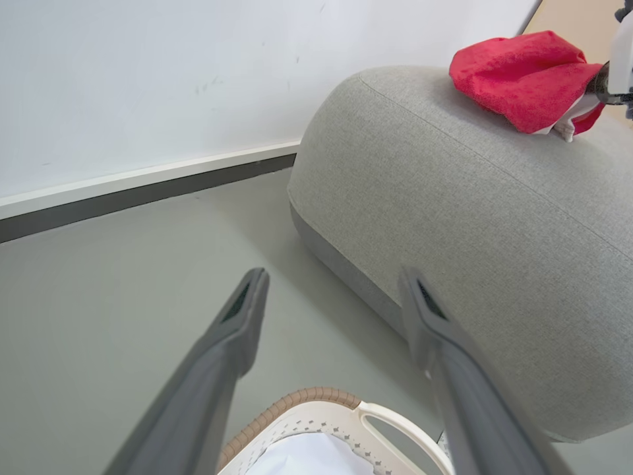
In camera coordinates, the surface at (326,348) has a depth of 49.0 cm.
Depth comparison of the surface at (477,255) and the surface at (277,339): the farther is the surface at (277,339).
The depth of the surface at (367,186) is 42.2 cm.
